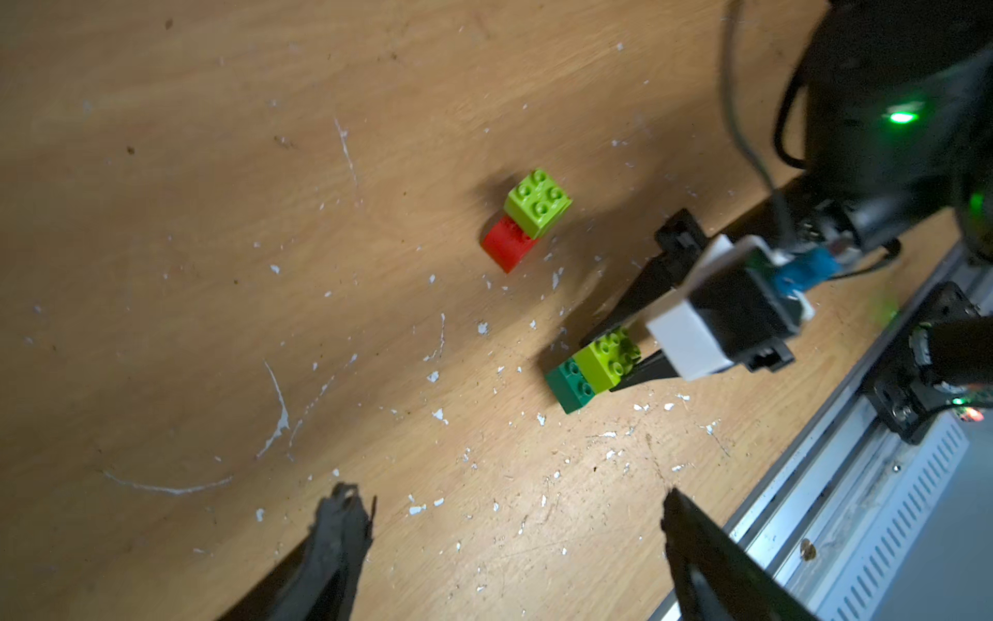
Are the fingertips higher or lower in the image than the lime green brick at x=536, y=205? Lower.
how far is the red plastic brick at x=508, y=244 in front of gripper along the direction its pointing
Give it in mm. 201 mm.
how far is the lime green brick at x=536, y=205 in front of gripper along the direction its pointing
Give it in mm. 178 mm.
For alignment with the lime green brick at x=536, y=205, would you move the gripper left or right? Right.
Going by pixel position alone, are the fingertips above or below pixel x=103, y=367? Below.
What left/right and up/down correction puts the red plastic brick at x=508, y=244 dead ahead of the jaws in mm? Right 1 mm / up 12 mm.
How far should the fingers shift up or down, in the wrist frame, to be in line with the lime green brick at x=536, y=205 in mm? Up 43 mm.
